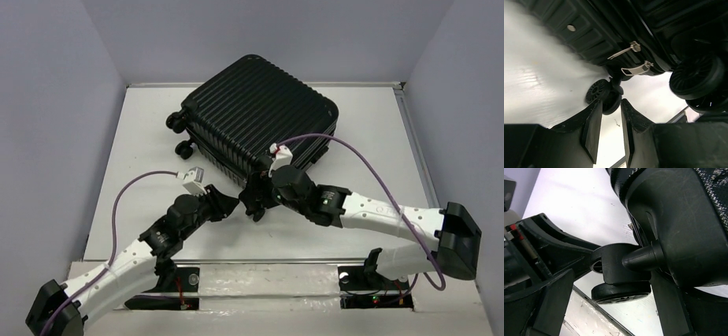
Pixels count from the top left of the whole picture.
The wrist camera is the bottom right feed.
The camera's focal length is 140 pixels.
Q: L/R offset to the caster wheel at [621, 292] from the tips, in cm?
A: 0.9 right
